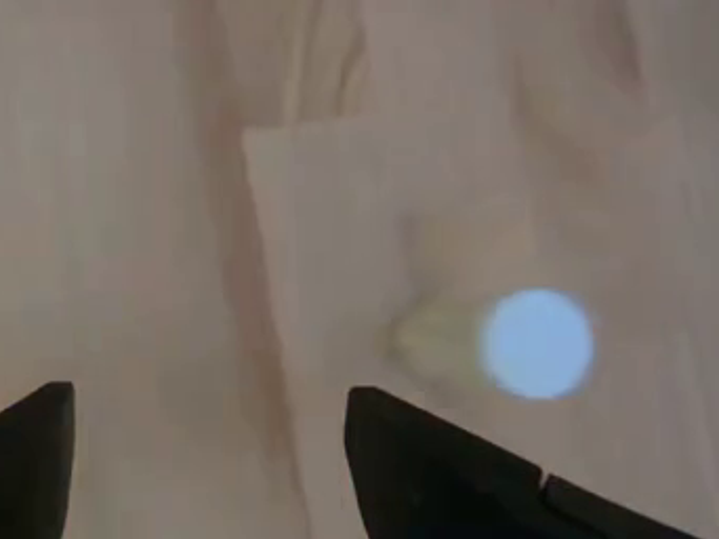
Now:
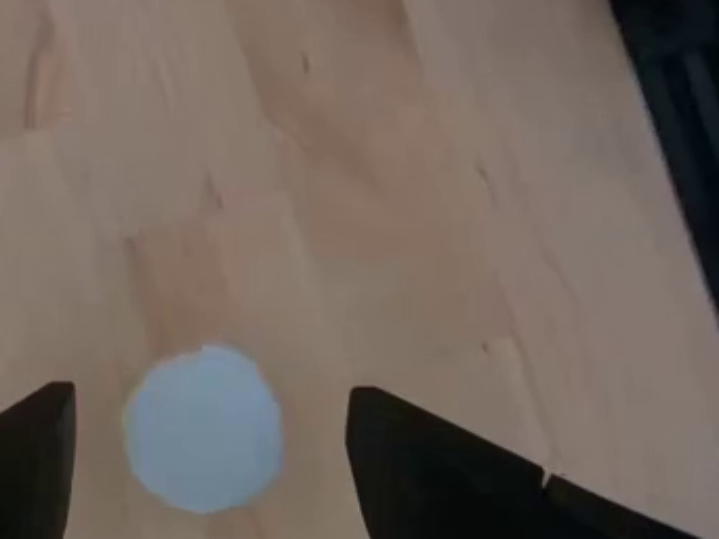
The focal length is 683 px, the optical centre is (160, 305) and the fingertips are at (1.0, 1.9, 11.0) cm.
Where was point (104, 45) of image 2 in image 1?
[402, 56]
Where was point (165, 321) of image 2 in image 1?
[428, 289]
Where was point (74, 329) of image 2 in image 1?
[360, 288]
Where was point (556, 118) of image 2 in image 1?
out of view
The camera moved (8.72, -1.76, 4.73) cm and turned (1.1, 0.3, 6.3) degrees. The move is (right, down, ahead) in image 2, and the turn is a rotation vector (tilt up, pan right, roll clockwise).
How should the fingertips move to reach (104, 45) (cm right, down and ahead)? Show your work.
In image 1: (402, 56)
Lens distortion: small
Corrected for the turn = (402, 56) rotated by (-1.1, -0.3, -6.3) degrees = (368, 47)
Disparity in x = 368 - 104 = 264 px
Pixels from centre = 368 - 160 = 208 px
Depth = (focal length × move right - pixels from centre × move ahead) / disparity = (683 × 8.72 - 208 × 4.73) / 264 = (5955.76 - 983.84) / 264 = 4971.92 / 264 = 18.8 cm
Right of the camera = (x - centre x) × depth / focal length = (104 - 160) × 18.8 / 683 = -1.5 cm
Down from the camera = (y - centre y) × depth / focal length = (45 - 305) × 18.8 / 683 = -7.2 cm
From the fingertips = (right, down, depth) - fingertips = (-1.5, -7.2, 18.8) - (1.0, 1.9, 11.0) = (-2.5, -9.1, 7.8) cm
Between the fingers? no
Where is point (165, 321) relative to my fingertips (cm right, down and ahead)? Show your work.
In image 1: (428, 289)
Lens distortion: small
Corrected for the turn = (428, 289) rotated by (-1.1, -0.3, -6.3) degrees = (421, 273)
Disparity in x = 421 - 165 = 256 px
Pixels from centre = 421 - 160 = 261 px
Depth = (focal length × move right - pixels from centre × move ahead) / disparity = (683 × 8.72 - 261 × 4.73) / 256 = (5955.76 - 1234.53) / 256 = 4721.23 / 256 = 18.4 cm
Right of the camera = (x - centre x) × depth / focal length = (165 - 160) × 18.4 / 683 = 0.1 cm
Down from the camera = (y - centre y) × depth / focal length = (321 - 305) × 18.4 / 683 = 0.4 cm
From the fingertips = (right, down, depth) - fingertips = (0.1, 0.4, 18.4) - (1.0, 1.9, 11.0) = (-0.9, -1.5, 7.4) cm
Between the fingers? no
